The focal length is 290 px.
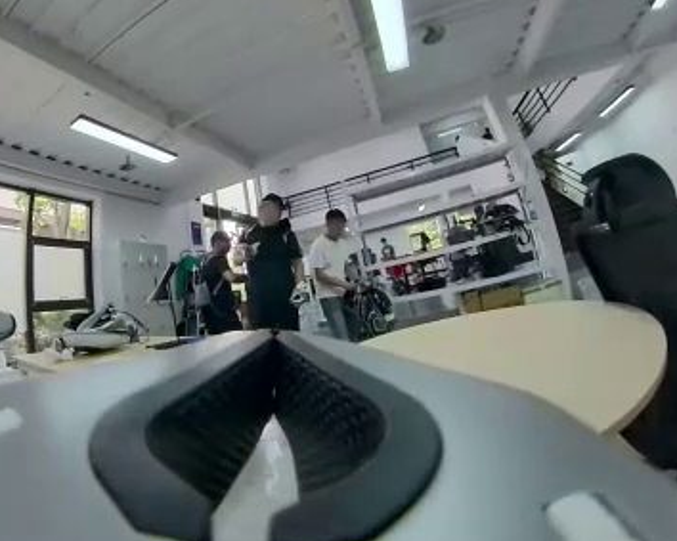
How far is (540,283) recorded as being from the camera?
105.47 inches

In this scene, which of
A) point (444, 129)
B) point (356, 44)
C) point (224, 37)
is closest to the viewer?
point (224, 37)

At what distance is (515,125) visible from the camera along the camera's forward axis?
2.930m

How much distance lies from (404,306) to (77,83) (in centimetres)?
550.2

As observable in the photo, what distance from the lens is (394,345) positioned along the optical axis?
44.65 inches

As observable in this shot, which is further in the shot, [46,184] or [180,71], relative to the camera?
[46,184]

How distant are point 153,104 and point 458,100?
344.4 cm

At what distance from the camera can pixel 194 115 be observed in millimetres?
2362

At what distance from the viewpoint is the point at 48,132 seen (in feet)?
5.935

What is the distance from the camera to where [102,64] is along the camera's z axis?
52.12 inches

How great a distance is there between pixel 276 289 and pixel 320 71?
6.644 feet

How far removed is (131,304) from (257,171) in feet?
8.240

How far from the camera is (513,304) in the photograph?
2716 millimetres

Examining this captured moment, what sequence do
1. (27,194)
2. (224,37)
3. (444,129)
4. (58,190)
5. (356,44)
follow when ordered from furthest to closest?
(444,129) > (58,190) > (27,194) > (356,44) > (224,37)

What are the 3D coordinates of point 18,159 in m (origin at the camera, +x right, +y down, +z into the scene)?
(-3.523, -0.985, 1.828)

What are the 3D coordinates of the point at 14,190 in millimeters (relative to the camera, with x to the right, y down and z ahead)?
(-3826, -680, 2040)

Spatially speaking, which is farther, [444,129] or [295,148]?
[444,129]

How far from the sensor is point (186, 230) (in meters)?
4.852

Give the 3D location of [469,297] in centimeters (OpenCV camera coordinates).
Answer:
(125.4, 28.9, 281.4)

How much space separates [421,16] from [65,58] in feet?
9.359

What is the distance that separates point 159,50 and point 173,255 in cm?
368.1

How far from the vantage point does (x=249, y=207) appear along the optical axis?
6.167 m

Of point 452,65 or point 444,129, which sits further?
point 444,129
